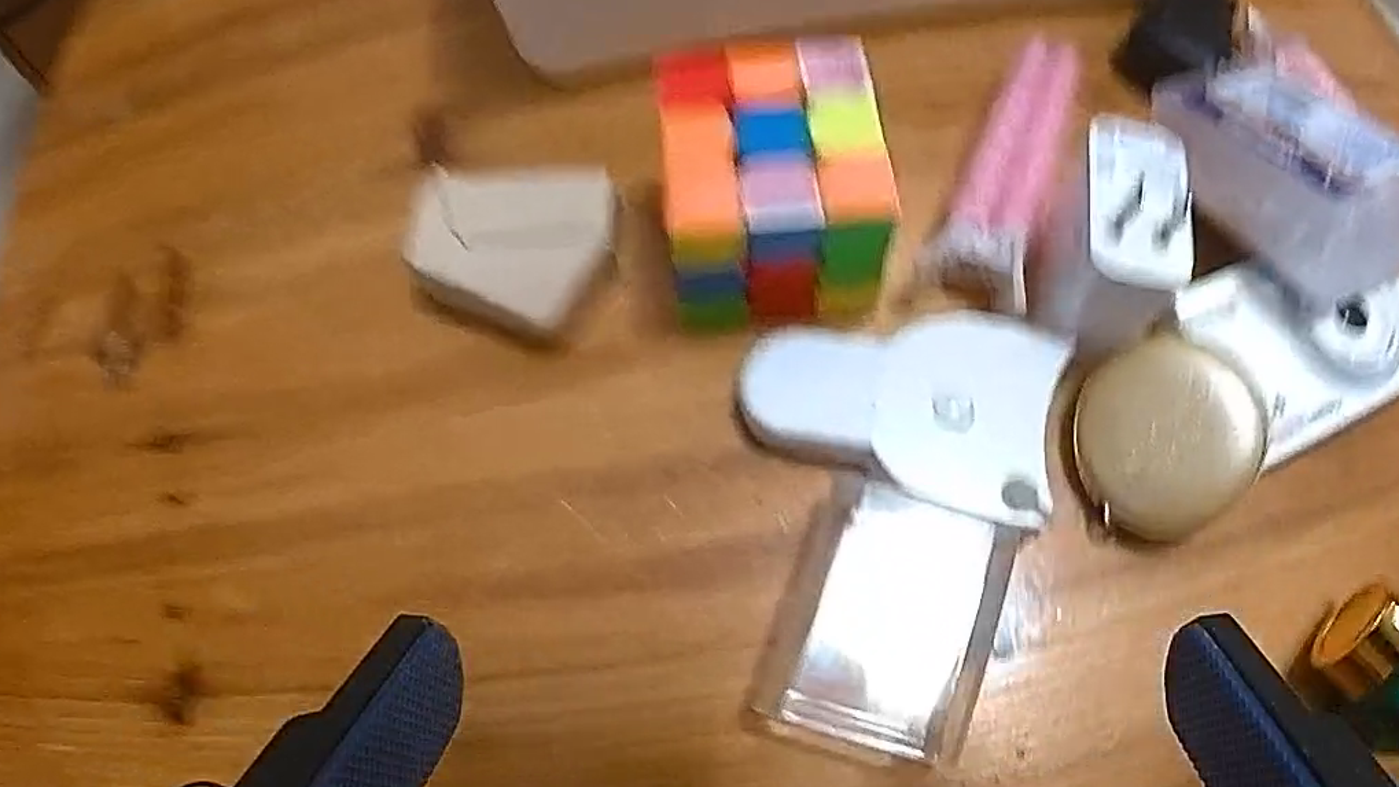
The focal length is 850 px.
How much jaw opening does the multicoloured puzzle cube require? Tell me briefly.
Roughly 52 millimetres.
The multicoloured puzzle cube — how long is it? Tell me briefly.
around 73 millimetres
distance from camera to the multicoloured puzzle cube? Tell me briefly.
About 186 millimetres.
